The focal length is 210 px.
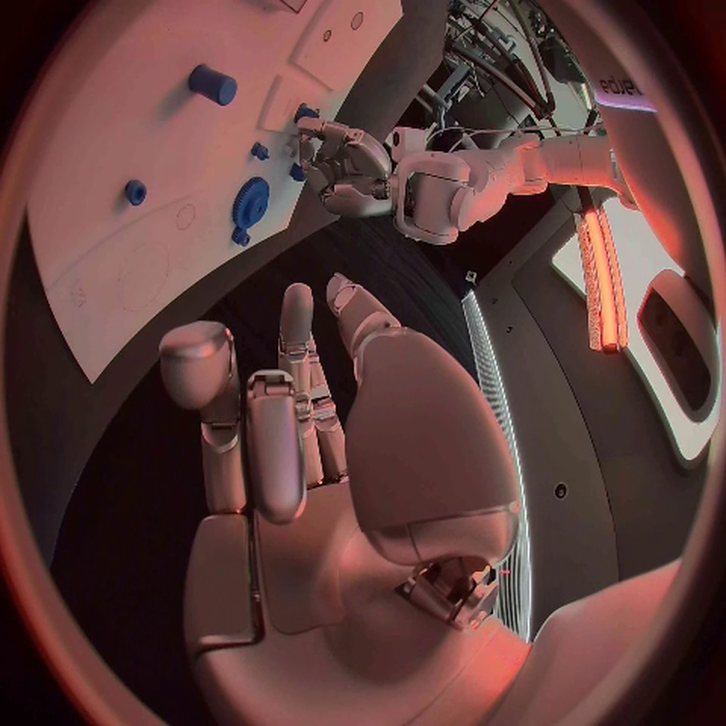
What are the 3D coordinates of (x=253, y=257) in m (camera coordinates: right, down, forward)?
(-0.198, -0.160, 0.342)

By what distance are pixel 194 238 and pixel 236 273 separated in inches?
6.30

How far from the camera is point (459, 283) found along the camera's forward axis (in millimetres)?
2698

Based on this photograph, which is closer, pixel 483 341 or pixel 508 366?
pixel 508 366

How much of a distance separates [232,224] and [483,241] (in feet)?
10.733

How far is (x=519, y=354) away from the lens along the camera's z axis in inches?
60.63

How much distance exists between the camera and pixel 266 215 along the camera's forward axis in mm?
279

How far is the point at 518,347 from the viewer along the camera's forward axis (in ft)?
5.205

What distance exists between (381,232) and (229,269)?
1971 mm

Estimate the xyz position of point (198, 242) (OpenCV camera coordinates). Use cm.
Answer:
(-18.0, -10.9, 17.6)

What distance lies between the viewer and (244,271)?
34.0cm

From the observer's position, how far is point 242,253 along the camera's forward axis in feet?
0.987

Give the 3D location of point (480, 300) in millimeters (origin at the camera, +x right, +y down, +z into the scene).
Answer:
(1709, -697, 2493)

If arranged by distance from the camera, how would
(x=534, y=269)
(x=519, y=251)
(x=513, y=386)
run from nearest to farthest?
(x=513, y=386)
(x=534, y=269)
(x=519, y=251)

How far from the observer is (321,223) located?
57.9cm

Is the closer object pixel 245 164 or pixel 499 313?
pixel 245 164

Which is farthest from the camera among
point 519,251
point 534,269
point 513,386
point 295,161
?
point 519,251

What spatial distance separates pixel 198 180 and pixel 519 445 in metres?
1.786

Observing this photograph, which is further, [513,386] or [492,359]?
[492,359]

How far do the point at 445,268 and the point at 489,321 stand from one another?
0.929 metres

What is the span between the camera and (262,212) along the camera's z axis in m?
0.231

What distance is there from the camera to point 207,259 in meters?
0.210

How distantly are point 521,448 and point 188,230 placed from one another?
1776 mm
